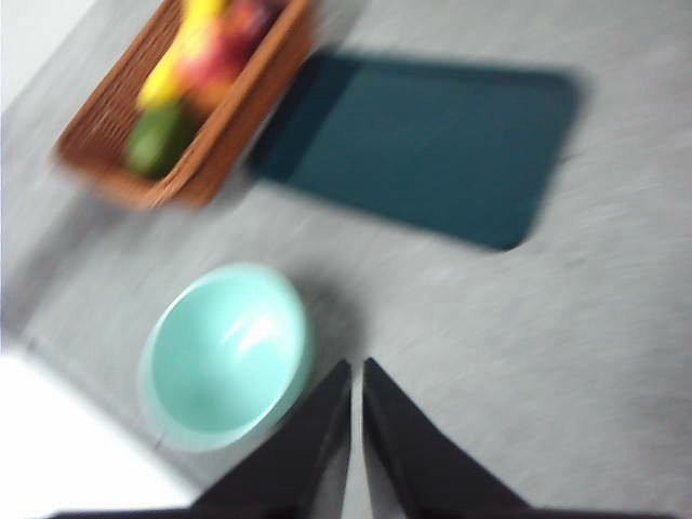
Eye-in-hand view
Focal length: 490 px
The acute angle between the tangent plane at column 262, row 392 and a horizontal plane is 14°.
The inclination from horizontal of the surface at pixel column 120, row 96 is 74°.
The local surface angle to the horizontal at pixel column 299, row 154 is 0°.
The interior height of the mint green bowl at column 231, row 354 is 5.5 centimetres.
